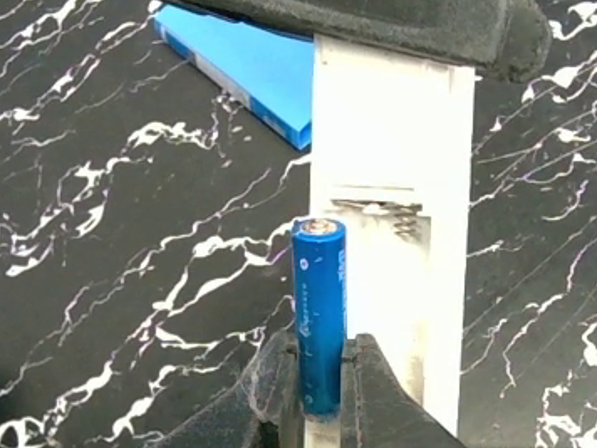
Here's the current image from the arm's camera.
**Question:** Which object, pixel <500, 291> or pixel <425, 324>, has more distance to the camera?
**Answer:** pixel <500, 291>

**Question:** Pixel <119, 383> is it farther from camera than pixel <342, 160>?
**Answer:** yes

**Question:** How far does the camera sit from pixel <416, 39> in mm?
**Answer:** 132 millimetres

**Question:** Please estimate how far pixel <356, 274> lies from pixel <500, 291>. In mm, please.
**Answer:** 311 millimetres

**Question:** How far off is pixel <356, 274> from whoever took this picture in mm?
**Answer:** 148 millimetres

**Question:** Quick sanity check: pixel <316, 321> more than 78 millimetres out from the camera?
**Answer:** yes

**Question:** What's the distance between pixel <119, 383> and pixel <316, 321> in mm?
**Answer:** 349 millimetres

